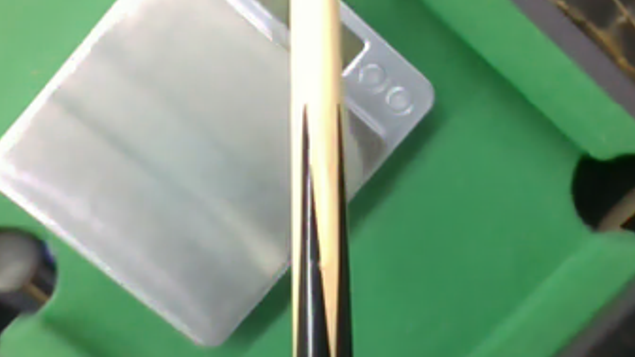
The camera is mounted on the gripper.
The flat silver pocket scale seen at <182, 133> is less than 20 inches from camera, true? yes
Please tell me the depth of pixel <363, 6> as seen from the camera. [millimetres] 298 millimetres
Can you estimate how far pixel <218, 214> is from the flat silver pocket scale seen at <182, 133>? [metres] 0.031 metres
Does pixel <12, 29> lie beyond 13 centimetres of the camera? yes
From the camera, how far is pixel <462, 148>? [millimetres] 309 millimetres
